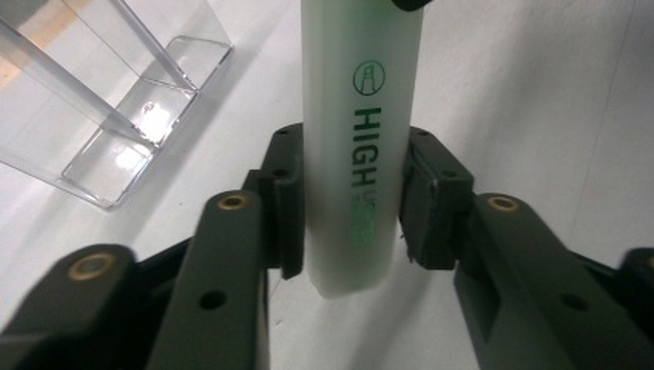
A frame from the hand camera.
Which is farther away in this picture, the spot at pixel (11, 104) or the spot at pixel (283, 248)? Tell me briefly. The spot at pixel (11, 104).
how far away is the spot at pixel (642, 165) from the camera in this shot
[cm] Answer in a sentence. Its depth is about 12.4 cm.
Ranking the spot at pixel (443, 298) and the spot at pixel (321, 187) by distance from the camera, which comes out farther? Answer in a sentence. That would be the spot at pixel (443, 298).
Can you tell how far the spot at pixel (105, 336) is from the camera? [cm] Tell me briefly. 4.6 cm, roughly.
